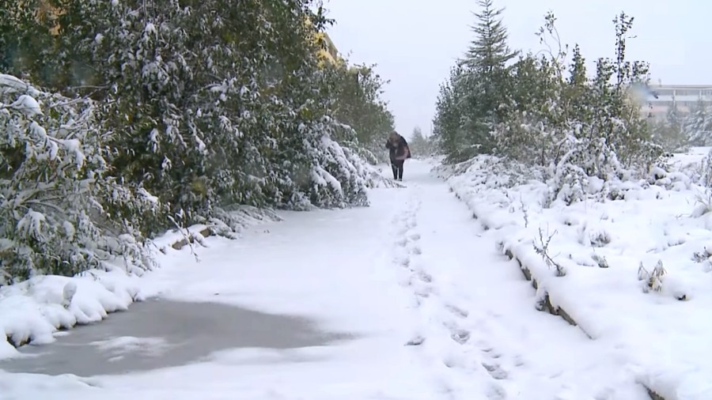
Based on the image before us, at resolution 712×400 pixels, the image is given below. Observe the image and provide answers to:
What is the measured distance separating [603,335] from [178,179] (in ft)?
18.9

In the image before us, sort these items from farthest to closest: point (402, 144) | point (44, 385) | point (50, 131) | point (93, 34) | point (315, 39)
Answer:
point (402, 144) > point (315, 39) > point (93, 34) > point (50, 131) > point (44, 385)

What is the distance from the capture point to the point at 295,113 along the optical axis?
32.1 ft

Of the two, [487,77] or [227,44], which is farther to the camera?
[487,77]

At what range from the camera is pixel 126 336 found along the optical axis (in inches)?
161

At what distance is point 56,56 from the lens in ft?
24.7

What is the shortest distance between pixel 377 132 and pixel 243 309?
2563 centimetres

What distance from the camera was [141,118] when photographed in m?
7.04

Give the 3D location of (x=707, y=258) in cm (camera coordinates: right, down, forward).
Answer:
(263, 44, 453)

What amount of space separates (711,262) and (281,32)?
6647mm

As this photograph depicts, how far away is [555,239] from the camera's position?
6125 millimetres

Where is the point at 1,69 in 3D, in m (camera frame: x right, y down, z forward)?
(-4.45, -1.64, 7.60)

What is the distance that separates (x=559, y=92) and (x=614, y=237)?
22.1 ft

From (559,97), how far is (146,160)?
792 centimetres

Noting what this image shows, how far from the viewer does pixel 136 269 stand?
221 inches

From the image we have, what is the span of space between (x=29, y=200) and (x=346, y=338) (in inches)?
107

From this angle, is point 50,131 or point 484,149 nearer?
point 50,131

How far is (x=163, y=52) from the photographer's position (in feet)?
24.7

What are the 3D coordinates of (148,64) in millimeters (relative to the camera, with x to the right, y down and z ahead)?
(-2478, -1619, 7230)

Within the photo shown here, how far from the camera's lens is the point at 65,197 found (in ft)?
15.9

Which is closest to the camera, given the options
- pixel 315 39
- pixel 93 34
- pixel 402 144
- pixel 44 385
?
pixel 44 385

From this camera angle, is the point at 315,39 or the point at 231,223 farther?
the point at 315,39

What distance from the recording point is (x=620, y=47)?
36.4ft
